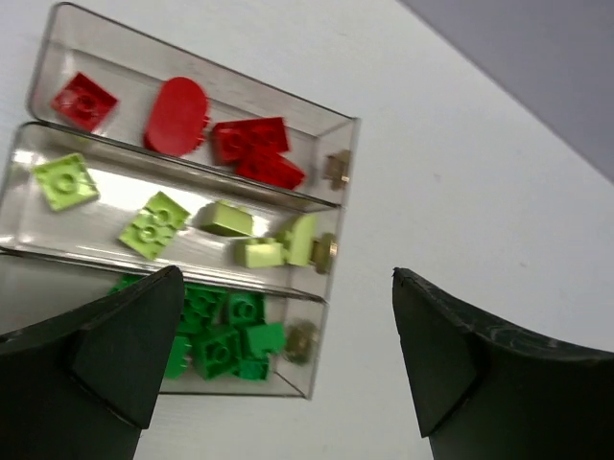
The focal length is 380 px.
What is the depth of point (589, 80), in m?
0.462
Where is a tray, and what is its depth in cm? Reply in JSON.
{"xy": [127, 61], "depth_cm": 29.3}
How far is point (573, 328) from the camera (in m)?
0.597
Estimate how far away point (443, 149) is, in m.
0.463
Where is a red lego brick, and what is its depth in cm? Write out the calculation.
Pixel: (83, 103)
Opposite edges: (68, 121), (99, 85)
Span in pixels = √((99 - 68)² + (121 - 85)²) = 48 px
Real span ≈ 3.4 cm
Depth = focal length × real span / span in pixels = 380 × 3.4 / 48 = 26.9 cm
